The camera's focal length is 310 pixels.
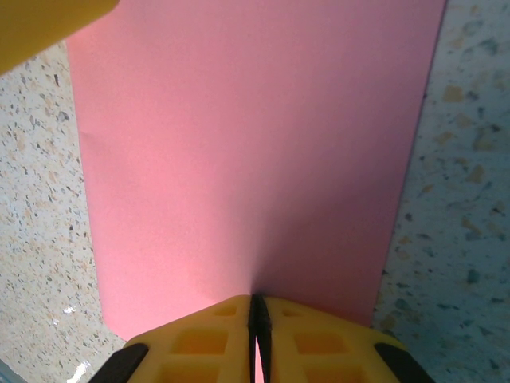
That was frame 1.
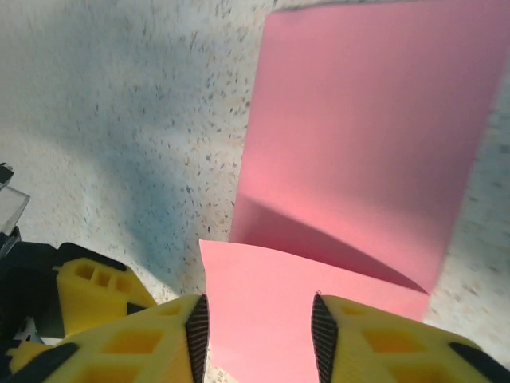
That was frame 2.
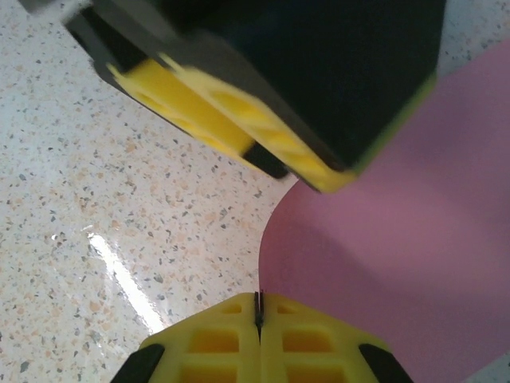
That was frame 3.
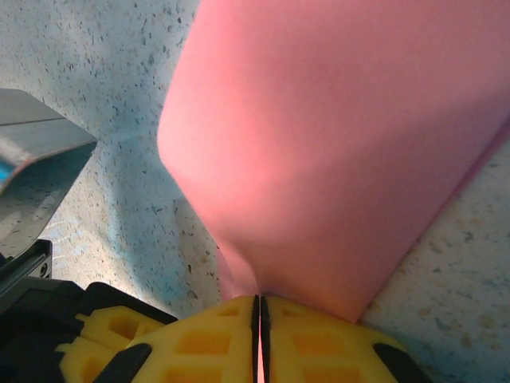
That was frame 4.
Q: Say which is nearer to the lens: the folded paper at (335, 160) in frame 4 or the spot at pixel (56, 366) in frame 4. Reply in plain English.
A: The folded paper at (335, 160) in frame 4 is nearer the lens.
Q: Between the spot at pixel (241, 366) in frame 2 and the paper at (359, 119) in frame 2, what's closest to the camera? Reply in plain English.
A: Closer: the paper at (359, 119) in frame 2
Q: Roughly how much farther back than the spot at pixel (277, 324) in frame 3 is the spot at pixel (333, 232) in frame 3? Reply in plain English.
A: 6 centimetres.
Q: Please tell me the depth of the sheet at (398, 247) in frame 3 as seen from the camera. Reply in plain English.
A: I'd say 13 centimetres.
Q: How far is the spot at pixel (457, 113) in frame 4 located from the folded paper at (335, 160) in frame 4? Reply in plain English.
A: 2 centimetres or so.
